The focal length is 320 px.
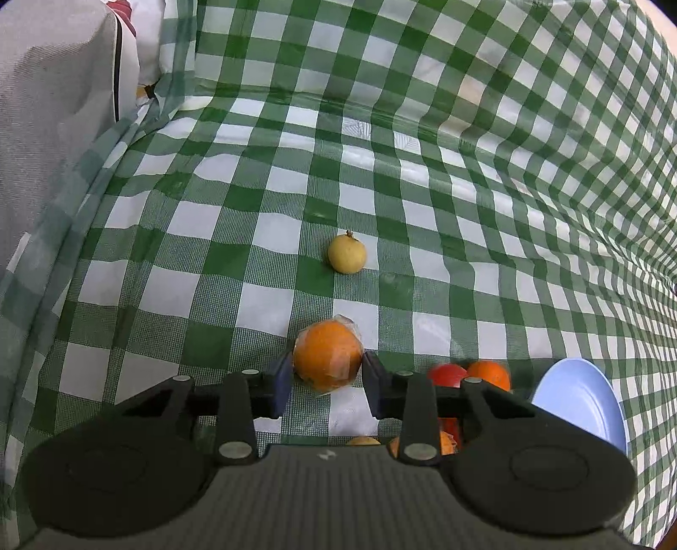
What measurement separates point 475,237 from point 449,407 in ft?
0.801

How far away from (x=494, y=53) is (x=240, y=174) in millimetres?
324

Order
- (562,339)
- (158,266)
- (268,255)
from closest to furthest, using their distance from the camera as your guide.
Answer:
1. (158,266)
2. (268,255)
3. (562,339)

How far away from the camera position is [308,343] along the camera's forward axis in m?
0.146

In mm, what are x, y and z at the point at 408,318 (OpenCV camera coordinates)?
(57, 26, 222)

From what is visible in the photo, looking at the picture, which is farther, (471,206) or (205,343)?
(471,206)

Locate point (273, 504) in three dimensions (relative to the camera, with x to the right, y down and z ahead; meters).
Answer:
(-0.010, 0.040, 0.045)

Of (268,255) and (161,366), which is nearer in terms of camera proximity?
(161,366)

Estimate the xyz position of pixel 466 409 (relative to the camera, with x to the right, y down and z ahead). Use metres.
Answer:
(0.040, 0.037, 0.081)

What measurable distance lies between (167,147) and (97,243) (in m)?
0.115

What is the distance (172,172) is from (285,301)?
0.471 feet

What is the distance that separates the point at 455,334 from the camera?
228mm

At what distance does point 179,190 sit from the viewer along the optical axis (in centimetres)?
21.3

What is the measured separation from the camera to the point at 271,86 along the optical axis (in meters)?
0.301

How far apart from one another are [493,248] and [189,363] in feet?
0.959

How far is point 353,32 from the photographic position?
25.7cm

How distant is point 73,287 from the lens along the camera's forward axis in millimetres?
155

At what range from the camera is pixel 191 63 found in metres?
0.225

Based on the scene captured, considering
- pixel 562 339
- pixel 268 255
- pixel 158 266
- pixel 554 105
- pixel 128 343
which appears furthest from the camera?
pixel 554 105

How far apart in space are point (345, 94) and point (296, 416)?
0.327 metres

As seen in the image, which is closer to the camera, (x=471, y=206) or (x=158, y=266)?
(x=158, y=266)

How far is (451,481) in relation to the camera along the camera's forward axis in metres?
0.051

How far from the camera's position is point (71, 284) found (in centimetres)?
15.5
